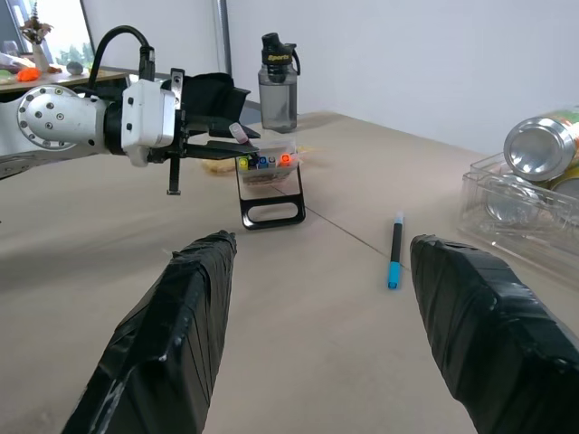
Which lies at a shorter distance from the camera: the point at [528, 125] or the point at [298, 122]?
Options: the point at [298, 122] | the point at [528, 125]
the point at [528, 125]
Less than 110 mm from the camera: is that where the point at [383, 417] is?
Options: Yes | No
No
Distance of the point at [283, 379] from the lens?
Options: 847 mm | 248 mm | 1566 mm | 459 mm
248 mm
